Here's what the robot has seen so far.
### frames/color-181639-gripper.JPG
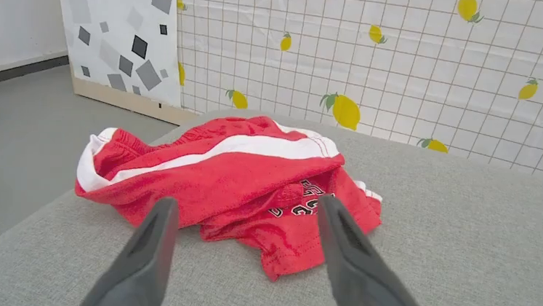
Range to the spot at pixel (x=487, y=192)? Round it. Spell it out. Fifteen inches.
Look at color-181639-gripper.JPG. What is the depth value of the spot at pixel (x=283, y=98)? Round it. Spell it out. Forty-three inches.
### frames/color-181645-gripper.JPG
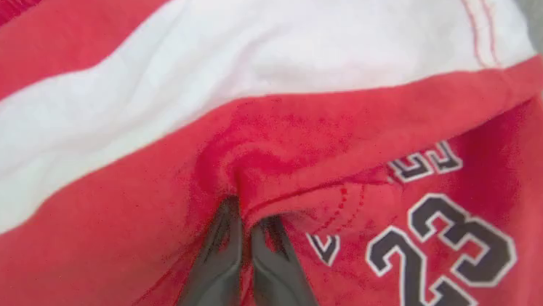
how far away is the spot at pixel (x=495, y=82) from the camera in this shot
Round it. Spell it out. Five inches.
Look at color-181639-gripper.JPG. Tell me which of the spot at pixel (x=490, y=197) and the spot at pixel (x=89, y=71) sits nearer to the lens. The spot at pixel (x=490, y=197).
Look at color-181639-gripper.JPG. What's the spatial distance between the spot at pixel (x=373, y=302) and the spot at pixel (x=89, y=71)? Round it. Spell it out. Sixty inches.
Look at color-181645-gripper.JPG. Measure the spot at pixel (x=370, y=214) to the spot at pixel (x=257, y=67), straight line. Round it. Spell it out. Two inches.
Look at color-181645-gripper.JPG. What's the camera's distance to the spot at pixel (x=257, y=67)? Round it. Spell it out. Four inches.
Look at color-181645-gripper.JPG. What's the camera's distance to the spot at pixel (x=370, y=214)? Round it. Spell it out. Five inches.
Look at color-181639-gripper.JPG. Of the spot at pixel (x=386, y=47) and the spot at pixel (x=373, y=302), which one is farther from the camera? The spot at pixel (x=386, y=47).
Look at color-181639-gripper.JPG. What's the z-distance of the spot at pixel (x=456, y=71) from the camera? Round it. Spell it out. Thirty-five inches.
